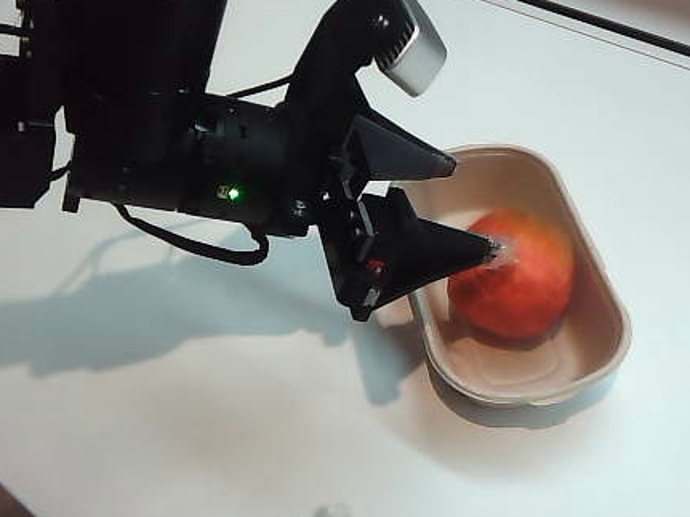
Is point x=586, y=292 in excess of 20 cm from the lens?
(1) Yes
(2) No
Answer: 1
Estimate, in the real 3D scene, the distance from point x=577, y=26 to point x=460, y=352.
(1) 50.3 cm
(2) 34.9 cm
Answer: 2
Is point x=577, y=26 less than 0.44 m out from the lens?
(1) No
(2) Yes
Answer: 1
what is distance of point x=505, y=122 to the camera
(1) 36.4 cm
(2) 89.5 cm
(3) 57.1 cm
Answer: 3
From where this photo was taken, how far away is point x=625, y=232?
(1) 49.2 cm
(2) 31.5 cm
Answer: 1
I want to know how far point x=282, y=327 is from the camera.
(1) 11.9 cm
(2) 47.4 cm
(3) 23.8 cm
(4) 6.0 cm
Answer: 2
